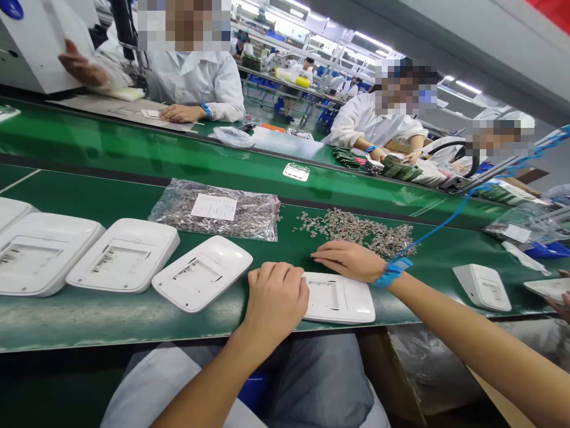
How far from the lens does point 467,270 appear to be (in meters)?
0.503

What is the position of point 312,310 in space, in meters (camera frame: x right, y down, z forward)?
(0.046, 0.209, 0.306)

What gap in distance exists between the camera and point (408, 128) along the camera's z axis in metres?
1.088

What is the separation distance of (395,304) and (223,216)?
16.32 inches

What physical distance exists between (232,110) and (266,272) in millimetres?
956

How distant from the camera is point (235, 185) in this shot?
50.88 inches

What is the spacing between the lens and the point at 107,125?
2.270 ft

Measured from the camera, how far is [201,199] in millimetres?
383

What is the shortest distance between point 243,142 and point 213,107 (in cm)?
30.8

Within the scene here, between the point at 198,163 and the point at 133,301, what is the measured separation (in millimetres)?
1153

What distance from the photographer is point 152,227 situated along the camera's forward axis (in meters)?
0.290

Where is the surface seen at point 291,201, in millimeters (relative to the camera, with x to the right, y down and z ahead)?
(20, -49, 560)

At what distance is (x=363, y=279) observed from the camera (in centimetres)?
31.6

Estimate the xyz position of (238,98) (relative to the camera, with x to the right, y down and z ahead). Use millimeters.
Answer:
(-221, -721, 884)

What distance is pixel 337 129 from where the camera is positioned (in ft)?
3.287

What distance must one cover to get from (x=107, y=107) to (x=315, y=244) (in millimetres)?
870

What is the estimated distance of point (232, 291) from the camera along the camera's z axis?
1.065ft
